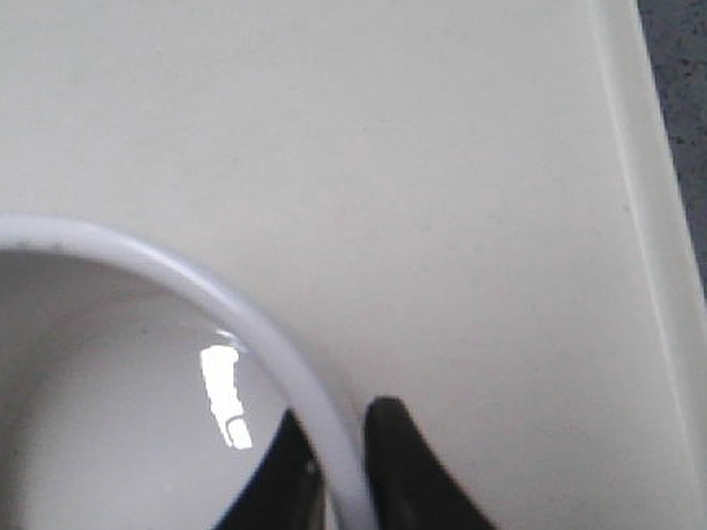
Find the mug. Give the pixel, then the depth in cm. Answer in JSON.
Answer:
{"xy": [21, 430], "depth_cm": 16.5}

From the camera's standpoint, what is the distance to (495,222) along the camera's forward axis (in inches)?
9.20

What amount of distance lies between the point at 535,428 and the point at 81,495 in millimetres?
122

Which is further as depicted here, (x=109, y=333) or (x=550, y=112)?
(x=550, y=112)

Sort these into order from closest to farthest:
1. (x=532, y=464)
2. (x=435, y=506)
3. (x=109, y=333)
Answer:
(x=435, y=506) → (x=109, y=333) → (x=532, y=464)

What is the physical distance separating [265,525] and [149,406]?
0.095 metres

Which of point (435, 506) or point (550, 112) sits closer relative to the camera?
point (435, 506)

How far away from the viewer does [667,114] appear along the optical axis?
251 mm

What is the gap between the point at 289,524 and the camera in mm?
82

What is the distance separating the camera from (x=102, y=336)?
16.9 cm

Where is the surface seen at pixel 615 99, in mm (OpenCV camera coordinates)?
(80, -51, 245)

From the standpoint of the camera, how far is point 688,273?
0.234m

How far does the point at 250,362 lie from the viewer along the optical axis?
0.569 ft

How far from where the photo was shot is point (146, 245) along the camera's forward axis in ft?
0.347

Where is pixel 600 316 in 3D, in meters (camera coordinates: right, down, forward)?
(0.072, 0.015, 0.234)

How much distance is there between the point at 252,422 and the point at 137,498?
2.8 cm

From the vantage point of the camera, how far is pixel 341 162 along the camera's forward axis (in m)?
0.229

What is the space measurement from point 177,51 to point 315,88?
4.1cm
